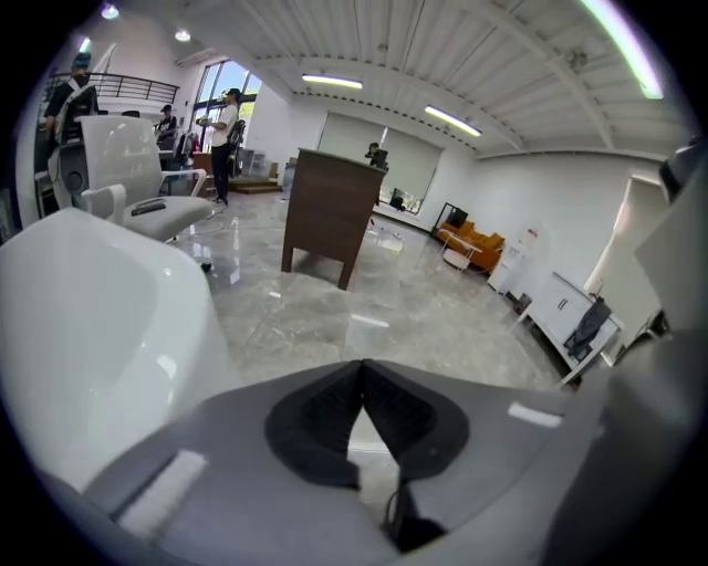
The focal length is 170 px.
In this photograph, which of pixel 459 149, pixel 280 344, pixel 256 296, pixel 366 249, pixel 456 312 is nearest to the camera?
pixel 280 344

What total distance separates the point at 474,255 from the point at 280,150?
5.462m

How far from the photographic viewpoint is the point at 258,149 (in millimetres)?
3631

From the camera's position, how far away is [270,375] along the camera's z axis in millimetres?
523

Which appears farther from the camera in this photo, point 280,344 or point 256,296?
point 256,296

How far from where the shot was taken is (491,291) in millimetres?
2210

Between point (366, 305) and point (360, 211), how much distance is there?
56.5 centimetres

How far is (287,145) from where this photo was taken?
3.638 m

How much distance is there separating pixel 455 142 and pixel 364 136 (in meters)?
2.559

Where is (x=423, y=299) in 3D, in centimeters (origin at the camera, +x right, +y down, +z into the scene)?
(54.0, 14.8, 132.5)

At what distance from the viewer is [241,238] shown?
4.197 feet

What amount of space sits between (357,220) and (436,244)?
3.436 m

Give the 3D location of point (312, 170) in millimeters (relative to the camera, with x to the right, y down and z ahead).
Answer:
(-233, -568, 747)

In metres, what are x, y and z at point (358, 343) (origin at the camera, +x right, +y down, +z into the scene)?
(0.005, 0.302, 0.777)

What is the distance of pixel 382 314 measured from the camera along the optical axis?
1.009 meters

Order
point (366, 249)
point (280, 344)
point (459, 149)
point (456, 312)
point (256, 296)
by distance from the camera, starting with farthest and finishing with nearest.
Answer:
point (459, 149) > point (366, 249) > point (456, 312) > point (256, 296) > point (280, 344)

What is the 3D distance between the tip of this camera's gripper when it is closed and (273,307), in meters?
0.815

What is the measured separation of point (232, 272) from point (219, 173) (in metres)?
1.882

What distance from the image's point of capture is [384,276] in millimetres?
1455

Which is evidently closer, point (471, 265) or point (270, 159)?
point (471, 265)

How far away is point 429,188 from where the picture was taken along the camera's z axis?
13.804 ft

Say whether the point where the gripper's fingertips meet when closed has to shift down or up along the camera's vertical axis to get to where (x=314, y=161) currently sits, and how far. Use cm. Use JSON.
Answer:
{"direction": "up", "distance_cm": 65.8}

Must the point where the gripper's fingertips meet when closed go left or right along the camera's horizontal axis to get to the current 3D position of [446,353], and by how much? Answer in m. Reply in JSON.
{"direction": "right", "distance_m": 0.514}

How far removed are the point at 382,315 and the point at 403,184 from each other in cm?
459.2

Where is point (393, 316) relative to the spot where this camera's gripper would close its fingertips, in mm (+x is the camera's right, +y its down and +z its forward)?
(215, 172, 916)

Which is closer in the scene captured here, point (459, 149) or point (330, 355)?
point (330, 355)

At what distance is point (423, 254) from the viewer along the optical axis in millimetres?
2526
